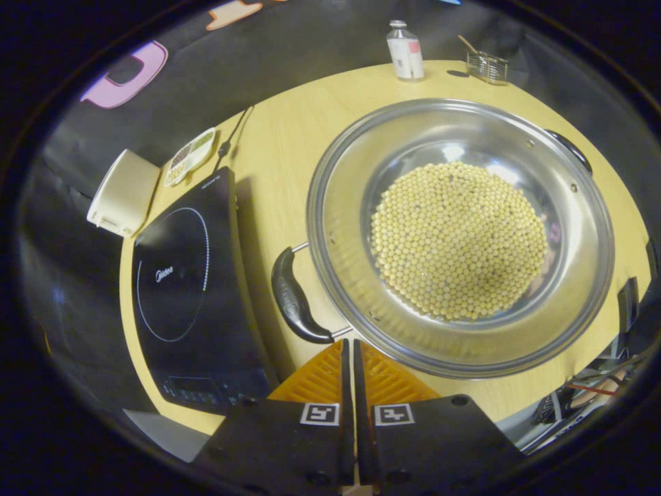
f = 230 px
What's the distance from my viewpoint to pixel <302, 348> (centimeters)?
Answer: The camera is 20.9 cm from pixel <302, 348>.
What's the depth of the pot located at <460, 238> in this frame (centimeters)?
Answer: It's 18.9 cm away.
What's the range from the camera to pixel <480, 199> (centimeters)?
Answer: Looks like 19.3 cm.
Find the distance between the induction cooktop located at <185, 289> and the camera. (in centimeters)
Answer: 21.9 cm or so.
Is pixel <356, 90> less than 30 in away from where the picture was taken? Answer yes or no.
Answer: yes
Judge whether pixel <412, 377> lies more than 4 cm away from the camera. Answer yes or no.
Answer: yes
